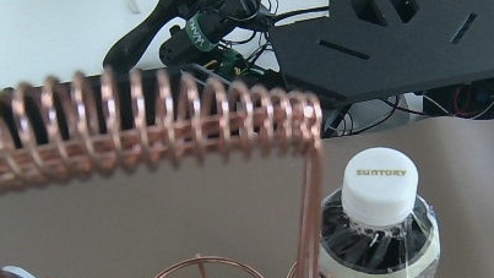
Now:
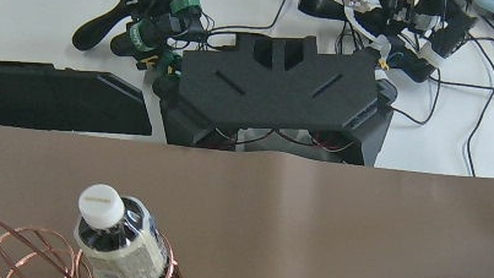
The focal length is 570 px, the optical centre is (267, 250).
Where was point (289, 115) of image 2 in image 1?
[439, 69]
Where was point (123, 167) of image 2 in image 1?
[239, 181]
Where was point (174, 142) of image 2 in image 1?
hidden
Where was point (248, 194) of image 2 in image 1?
hidden
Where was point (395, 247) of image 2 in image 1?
out of view
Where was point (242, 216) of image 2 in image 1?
hidden
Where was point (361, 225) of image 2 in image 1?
out of view
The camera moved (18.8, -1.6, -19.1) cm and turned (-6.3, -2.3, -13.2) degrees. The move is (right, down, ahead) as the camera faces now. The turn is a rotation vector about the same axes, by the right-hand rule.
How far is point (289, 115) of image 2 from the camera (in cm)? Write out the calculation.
Same point in image 1: (439, 69)
Lens distortion: small
Without the rotation = (439, 69) rotated by (6.3, 2.3, 13.2) degrees = (518, 45)
Parallax in x = 518 − 289 = 229 px
Pixels from centre = 518 − 267 = 251 px
Depth = (focal length × move right − pixels from centre × move ahead) ÷ parallax = (570 × 18.8 − 251 × (-19.1)) ÷ 229 = (10716 − (-4794.1)) ÷ 229 = 15510.1 ÷ 229 = 67.7 cm
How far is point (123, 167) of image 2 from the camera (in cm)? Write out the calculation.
Same point in image 1: (239, 181)
Lens distortion: small
Without the rotation = (239, 181) rotated by (6.3, 2.3, 13.2) degrees = (285, 115)
Parallax in x = 285 − 123 = 162 px
Pixels from centre = 285 − 267 = 18 px
Depth = (focal length × move right − pixels from centre × move ahead) ÷ parallax = (570 × 18.8 − 18 × (-19.1)) ÷ 162 = (10716 − (-343.8)) ÷ 162 = 11059.8 ÷ 162 = 68.3 cm
